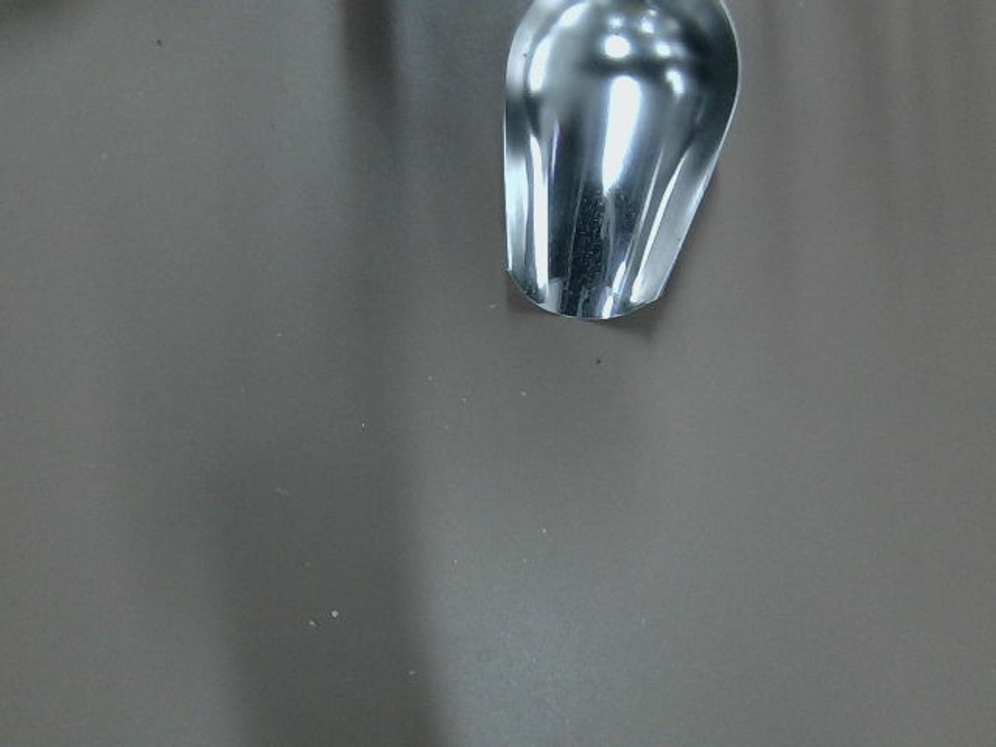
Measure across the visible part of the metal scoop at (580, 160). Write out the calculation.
Real size ≈ 9.3 cm
Edges: (505, 160), (718, 160)
Size in pixels = 718 - 505 = 213 px
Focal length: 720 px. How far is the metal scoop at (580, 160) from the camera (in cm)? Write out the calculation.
Distance from the camera = focal length * real size / size in pixels = 720 * 9.3 / 213 = 31.4 cm
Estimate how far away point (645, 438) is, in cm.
33.5
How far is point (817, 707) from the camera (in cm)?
33.3
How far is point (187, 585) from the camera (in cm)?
32.9
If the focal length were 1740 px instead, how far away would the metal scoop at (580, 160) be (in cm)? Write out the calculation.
Distance from the camera = focal length * real size / size in pixels = 1740 * 9.3 / 213 = 76.0 cm
